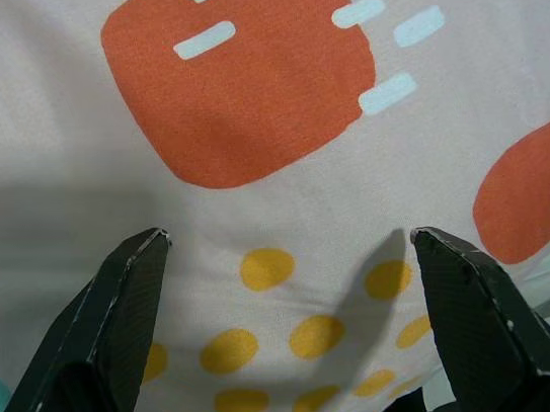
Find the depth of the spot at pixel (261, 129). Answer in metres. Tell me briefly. 0.109m from the camera.
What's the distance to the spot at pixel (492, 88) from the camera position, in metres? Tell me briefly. I'd say 0.123m.
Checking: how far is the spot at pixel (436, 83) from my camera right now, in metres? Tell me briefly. The depth is 0.116m.
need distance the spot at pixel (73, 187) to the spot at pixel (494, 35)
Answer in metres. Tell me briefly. 0.128m or so.
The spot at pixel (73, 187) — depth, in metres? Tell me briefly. Somewhere near 0.106m.
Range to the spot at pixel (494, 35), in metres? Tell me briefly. I'd say 0.124m.
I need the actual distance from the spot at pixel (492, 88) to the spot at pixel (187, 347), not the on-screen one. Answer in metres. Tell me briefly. Estimated: 0.118m.
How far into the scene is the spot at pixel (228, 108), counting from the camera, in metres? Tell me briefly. Roughly 0.107m.
